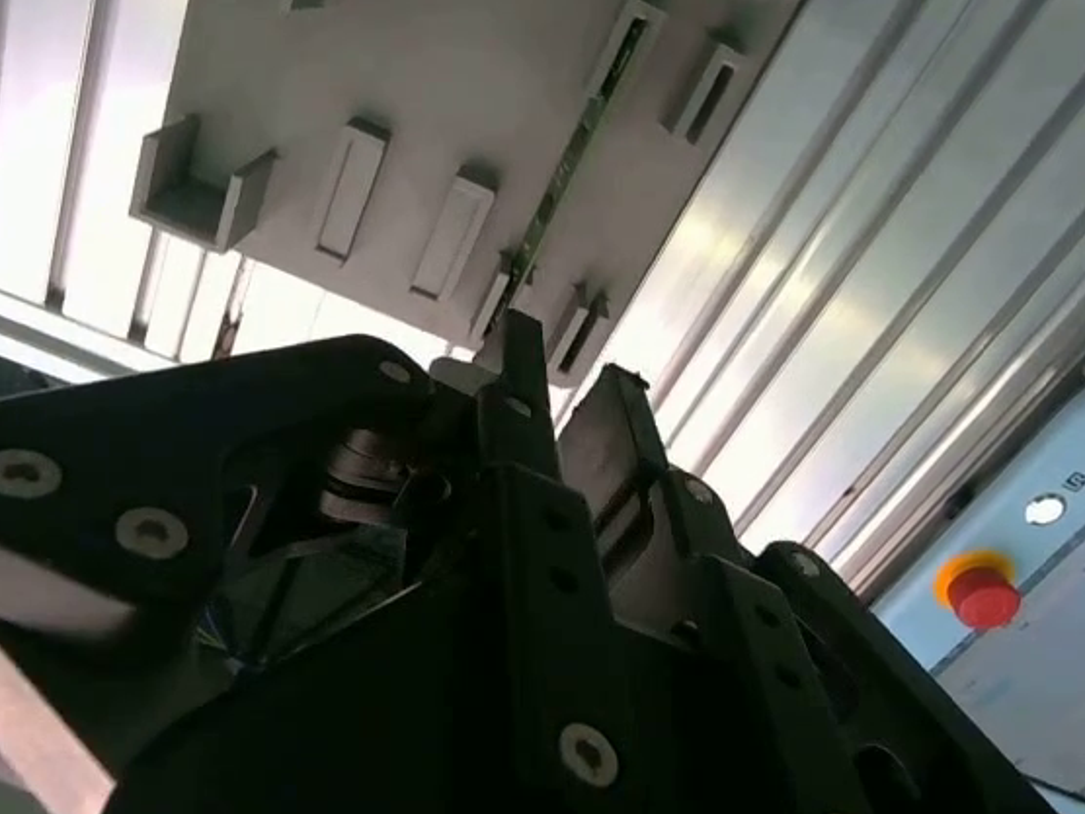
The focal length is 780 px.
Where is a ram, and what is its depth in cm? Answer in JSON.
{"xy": [574, 143], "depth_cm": 30.8}
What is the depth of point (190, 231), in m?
0.296
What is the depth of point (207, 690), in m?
0.070
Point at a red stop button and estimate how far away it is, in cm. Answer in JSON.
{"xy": [982, 590], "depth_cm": 36.1}
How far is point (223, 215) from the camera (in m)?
0.290
